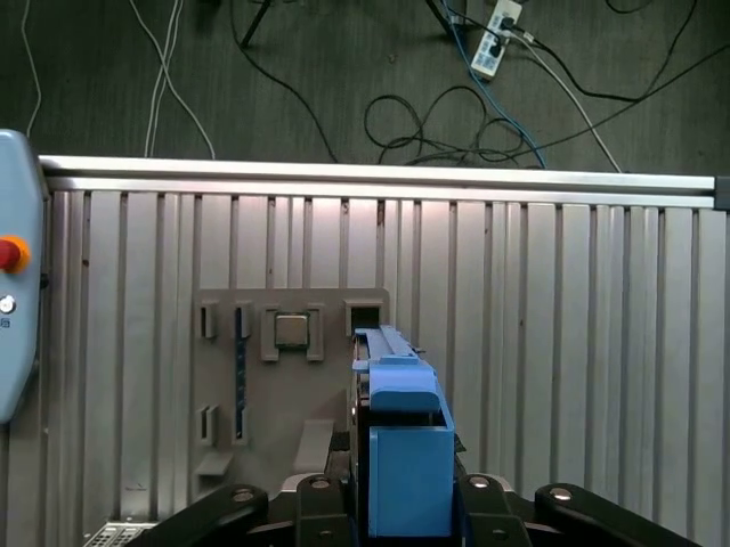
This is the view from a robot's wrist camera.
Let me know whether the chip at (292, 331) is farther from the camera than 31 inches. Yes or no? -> no
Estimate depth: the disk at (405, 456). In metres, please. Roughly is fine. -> I'd estimate 0.11 metres.
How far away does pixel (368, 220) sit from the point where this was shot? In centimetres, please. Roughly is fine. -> 50 centimetres, roughly.
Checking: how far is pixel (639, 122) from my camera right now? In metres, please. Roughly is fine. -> About 1.38 metres.
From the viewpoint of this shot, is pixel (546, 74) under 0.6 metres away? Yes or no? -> no
